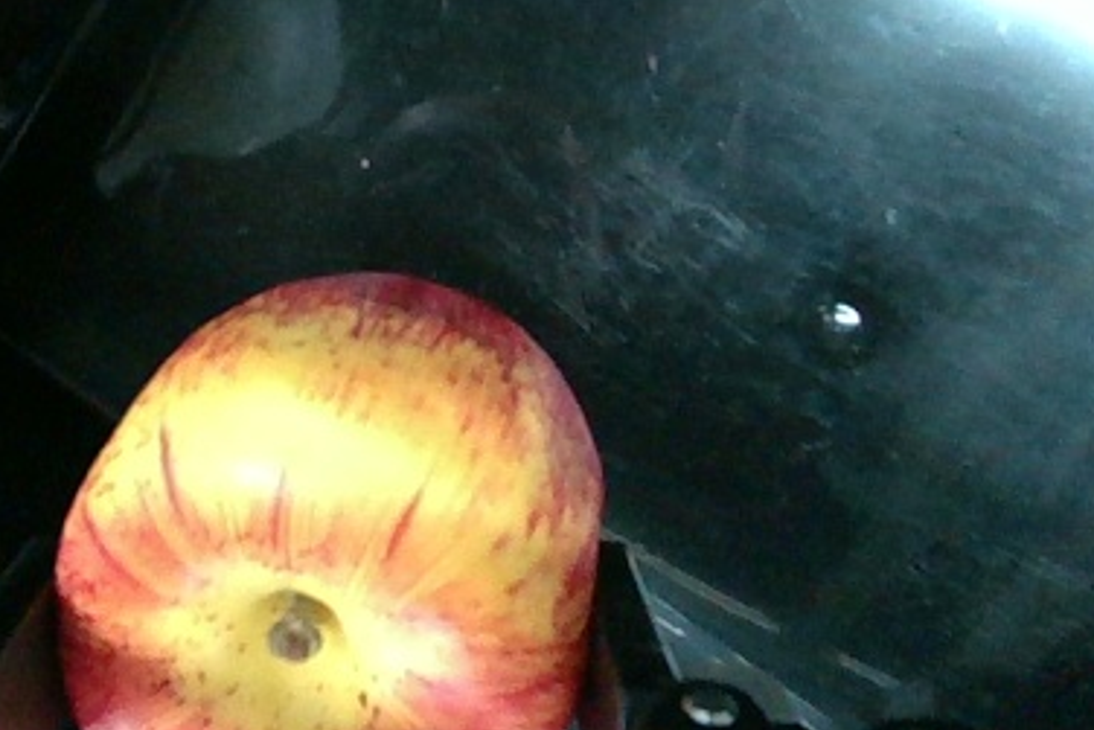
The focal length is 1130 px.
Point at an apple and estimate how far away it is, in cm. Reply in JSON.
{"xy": [327, 556], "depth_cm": 12.3}
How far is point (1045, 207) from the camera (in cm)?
19.8
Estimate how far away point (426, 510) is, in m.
0.12
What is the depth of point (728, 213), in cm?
20.8
